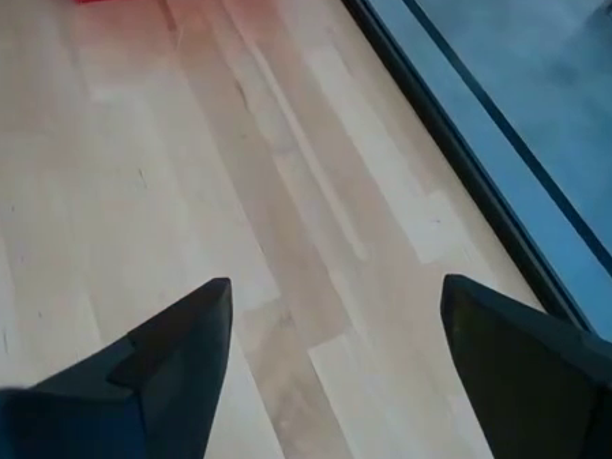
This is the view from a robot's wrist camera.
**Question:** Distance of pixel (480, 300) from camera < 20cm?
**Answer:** yes

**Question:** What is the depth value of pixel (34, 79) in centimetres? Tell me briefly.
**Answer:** I'd estimate 40.5cm.

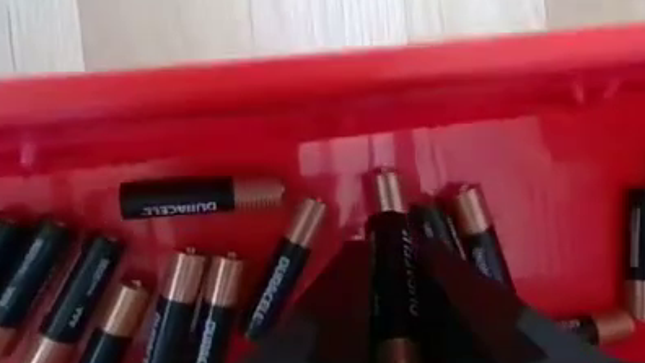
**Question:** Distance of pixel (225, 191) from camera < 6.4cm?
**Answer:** no

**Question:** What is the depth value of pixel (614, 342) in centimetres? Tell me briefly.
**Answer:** I'd estimate 17.0cm.

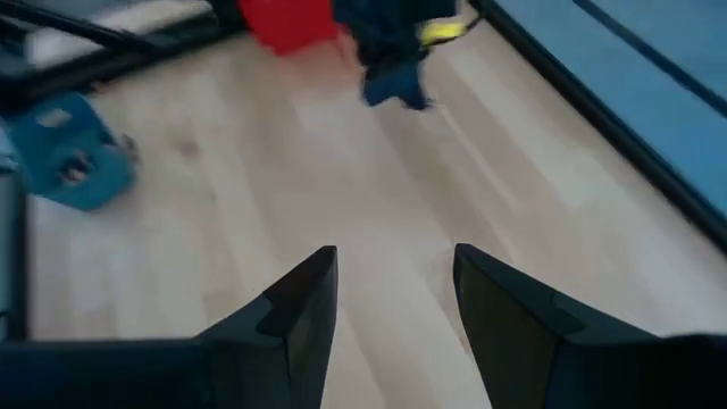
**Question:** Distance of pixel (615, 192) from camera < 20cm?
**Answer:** no

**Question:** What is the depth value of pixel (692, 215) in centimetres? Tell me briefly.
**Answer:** I'd estimate 39.8cm.

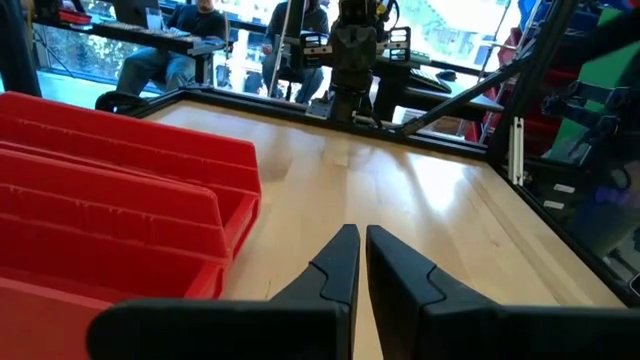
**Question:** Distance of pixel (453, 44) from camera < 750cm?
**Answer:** yes

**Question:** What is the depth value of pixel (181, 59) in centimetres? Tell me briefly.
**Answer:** I'd estimate 217.6cm.

